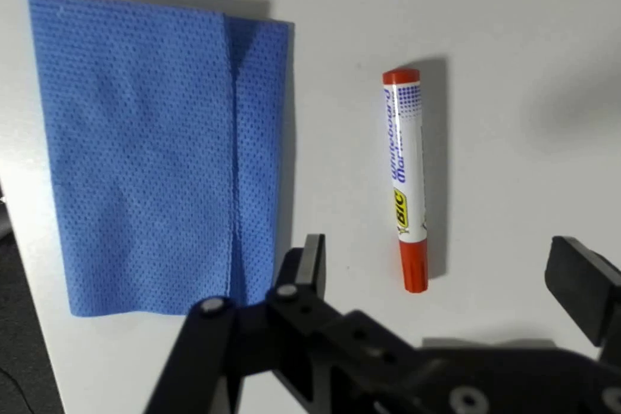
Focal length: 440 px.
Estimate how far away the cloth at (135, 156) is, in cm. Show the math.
Actual span ≈ 12.9 cm
Opposite edges: (48, 153), (281, 162)
Apparent span = sqrt((281 - 48)^2 + (162 - 153)^2) = 233 px
Depth = focal length * actual span / apparent span = 440 * 12.9 / 233 = 24.4 cm
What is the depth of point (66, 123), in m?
0.24
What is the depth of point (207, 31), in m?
0.21
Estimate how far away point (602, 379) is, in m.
0.08
